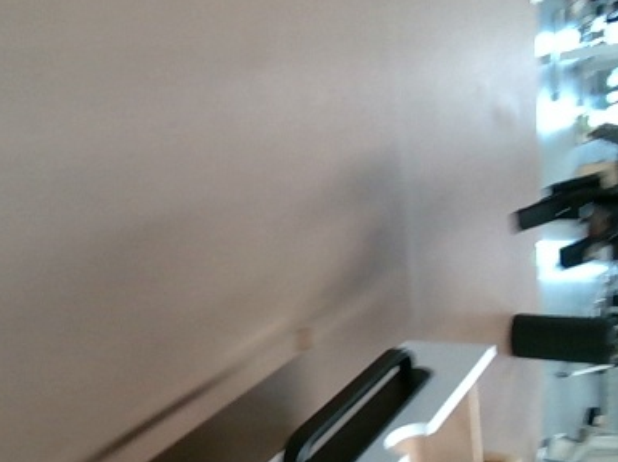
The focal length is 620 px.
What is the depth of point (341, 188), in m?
0.68
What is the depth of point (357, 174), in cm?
71.1
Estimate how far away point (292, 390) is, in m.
0.63
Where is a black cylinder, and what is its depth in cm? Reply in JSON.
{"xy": [546, 337], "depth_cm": 125.4}
